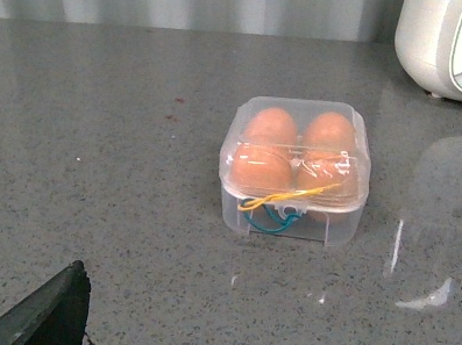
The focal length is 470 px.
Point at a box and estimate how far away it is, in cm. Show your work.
Location: (296, 163)
Edge pixels: (220, 164), (369, 177)
Apparent span = √((369 − 220)² + (177 − 164)²) = 150 px
True span ≈ 9.9 cm
Distance from the camera = focal length × true span ÷ apparent span = 470 × 9.9 ÷ 150 = 31.0 cm
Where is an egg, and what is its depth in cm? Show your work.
Location: (258, 169)
Edge pixels: (231, 167), (292, 174)
Apparent span = √((292 − 231)² + (174 − 167)²) = 61 px
True span ≈ 4.0 cm
Distance from the camera = focal length × true span ÷ apparent span = 470 × 4.0 ÷ 61 = 30.8 cm
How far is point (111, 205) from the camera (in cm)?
33.8
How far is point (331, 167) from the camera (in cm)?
29.2
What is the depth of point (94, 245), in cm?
29.9
